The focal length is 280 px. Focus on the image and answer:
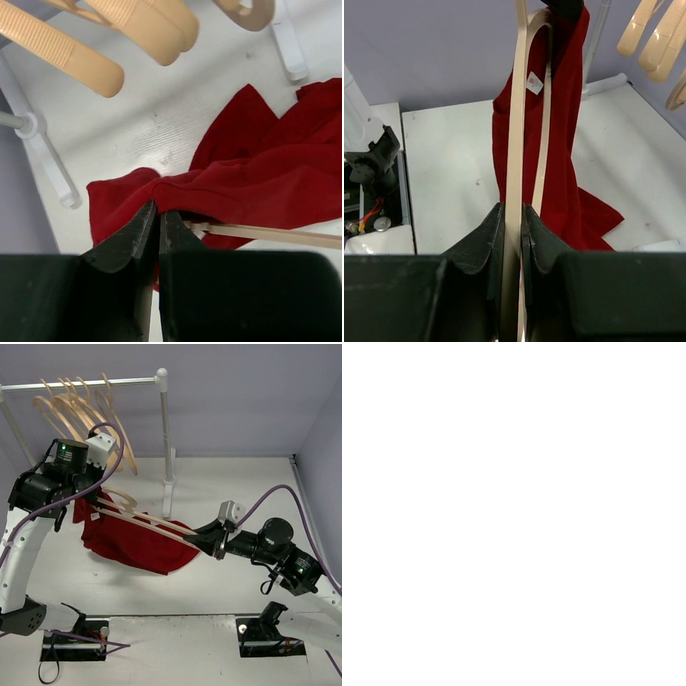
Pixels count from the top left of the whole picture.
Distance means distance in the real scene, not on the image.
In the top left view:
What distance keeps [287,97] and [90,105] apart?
36.4cm

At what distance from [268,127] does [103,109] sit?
30.9cm

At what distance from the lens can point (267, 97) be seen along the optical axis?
471 millimetres

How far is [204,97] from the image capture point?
0.497m

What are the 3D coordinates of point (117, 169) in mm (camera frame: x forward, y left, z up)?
(534, 103, 3)

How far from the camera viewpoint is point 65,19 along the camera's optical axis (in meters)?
0.570

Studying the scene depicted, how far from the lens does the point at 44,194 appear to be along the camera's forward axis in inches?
22.60

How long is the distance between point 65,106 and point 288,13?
0.442 metres

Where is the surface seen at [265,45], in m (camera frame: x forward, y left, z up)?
(0.474, -0.161, 0.213)

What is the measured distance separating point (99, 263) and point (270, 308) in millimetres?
49

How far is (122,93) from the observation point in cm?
53.5

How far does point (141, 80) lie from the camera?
0.526m

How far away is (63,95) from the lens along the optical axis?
1.860ft

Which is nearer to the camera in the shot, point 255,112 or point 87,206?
point 255,112

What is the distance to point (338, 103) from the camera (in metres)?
0.430

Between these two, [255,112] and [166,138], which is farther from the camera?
[166,138]

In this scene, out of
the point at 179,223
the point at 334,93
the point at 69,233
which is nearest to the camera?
the point at 179,223
